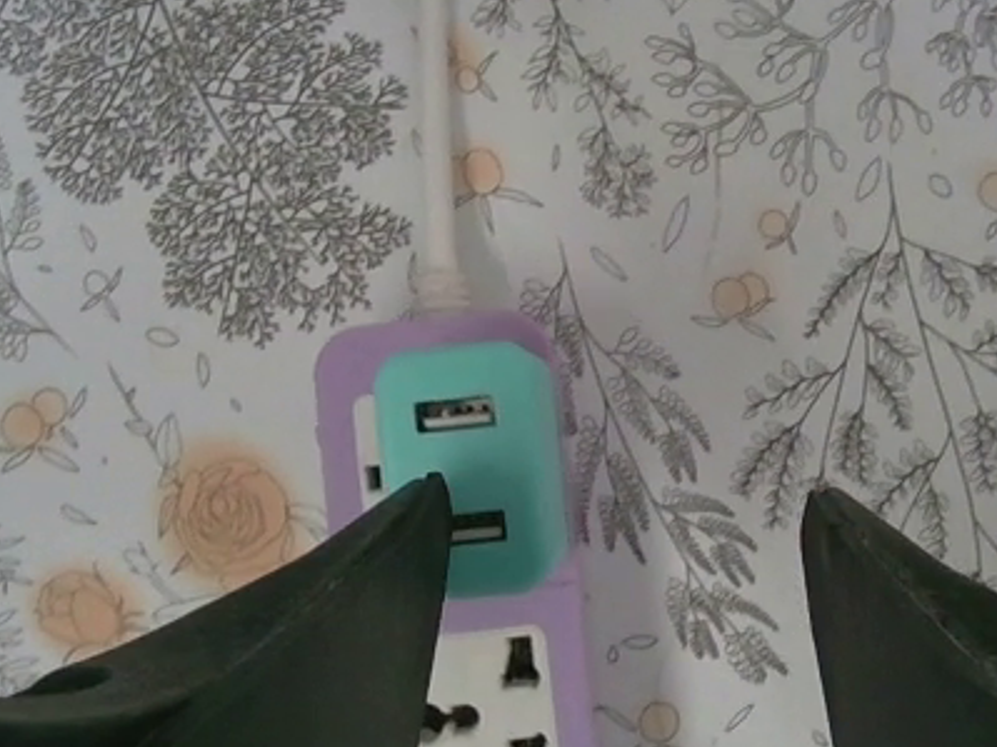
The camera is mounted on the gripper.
Prompt: In top-left-origin pixel coordinates, would checking whether the y of the teal plug is below the y of the purple socket strip numerically return true?
[1] no [2] yes
Response: 2

Prompt: A curtain is lowered over the photo from its top edge. Which of the teal plug or the purple socket strip gets covered first?
[1] the purple socket strip [2] the teal plug
Response: 2

